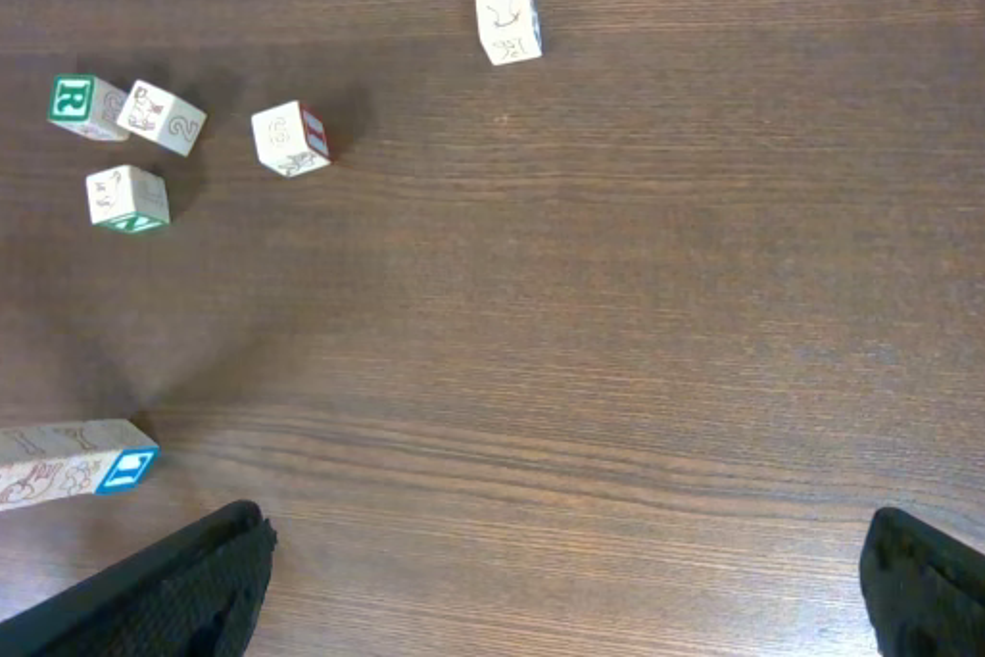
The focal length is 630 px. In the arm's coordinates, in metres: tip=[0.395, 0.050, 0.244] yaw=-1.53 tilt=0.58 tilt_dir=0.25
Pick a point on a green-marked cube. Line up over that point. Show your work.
Green-marked cube: at (127, 193)
Spot straight below the gripper: (625, 434)
Gap right in the picture: about -0.296 m
Gap up in the picture: about 0.139 m
Picture right, in the arm's axes = (cos(yaw), sin(yaw)) = (cos(-1.53), sin(-1.53)) = (0.041, -0.999)
Picture up, in the arm's axes = (-sin(yaw), cos(yaw)) = (0.999, 0.041)
Move = gap right * picture right + gap up * picture up = -0.296 * (0.041, -0.999) + 0.139 * (0.999, 0.041) = (0.127, 0.301) m
New position = tip + move = (0.395, 0.050) + (0.127, 0.301) = (0.522, 0.351) m
Length of the move = sqrt(0.127^2 + 0.301^2) = 0.327 m
Lined up before moving (within 0.02 m)? 0.327 >= 0.02, so no
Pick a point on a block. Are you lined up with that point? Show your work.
Block: at (24, 465)
Spot straight below the gripper: (625, 434)
Gap right in the picture: about -0.290 m
Gap up in the picture: about -0.015 m
Picture right, in the arm's axes = (cos(yaw), sin(yaw)) = (cos(-1.53), sin(-1.53)) = (0.041, -0.999)
Picture up, in the arm's axes = (-sin(yaw), cos(yaw)) = (0.999, 0.041)
Move = gap right * picture right + gap up * picture up = -0.290 * (0.041, -0.999) + (-0.015) * (0.999, 0.041) = (-0.027, 0.289) m
New position = tip + move = (0.395, 0.050) + (-0.027, 0.289) = (0.368, 0.339) m
Length of the move = sqrt((-0.027)^2 + 0.289^2) = 0.290 m
Lined up (within 0.02 m)? 0.290 >= 0.02, so no
